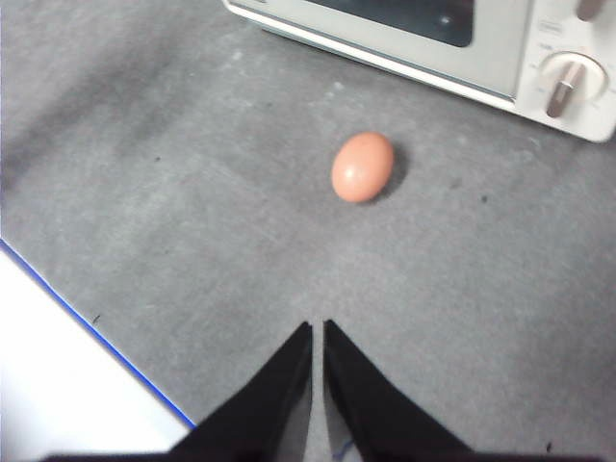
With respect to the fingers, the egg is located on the right.
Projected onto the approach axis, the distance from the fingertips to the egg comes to 21cm.
